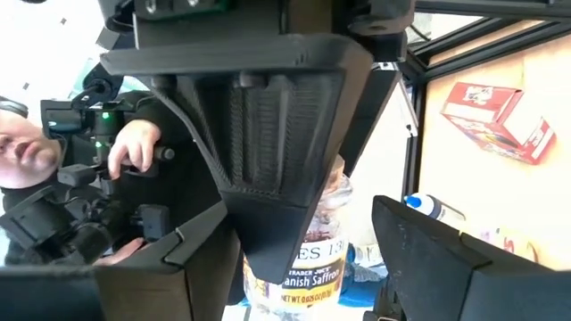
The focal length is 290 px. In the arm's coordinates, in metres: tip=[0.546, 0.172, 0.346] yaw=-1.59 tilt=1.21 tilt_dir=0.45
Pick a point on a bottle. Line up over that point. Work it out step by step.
Bottle: at (298, 300)
Where the gripper would land: (564, 308)
Error right in the picture ≈ -0.014 m
Error up in the picture ≈ -0.029 m (measured in the arm's xy plane; from this camera angle, the point appears above the landing spot)
Picture right, in the arm's axes = (cos(yaw), sin(yaw)) = (cos(-1.59), sin(-1.59)) = (-0.019, -1.000)
Picture up, in the arm's axes = (-sin(yaw), cos(yaw)) = (1.000, -0.019)
Move = error right · picture right + error up · picture up = -0.014 · (-0.019, -1.000) + (-0.029) · (1.000, -0.019) = (-0.029, 0.015) m
Goal = tip + move = (0.546, 0.172) + (-0.029, 0.015) = (0.517, 0.187) m
Length of the move = √((-0.029)² + 0.015²) = 0.033 m
Lined up already (within 0.02 m)? 0.033 ≥ 0.02, so no
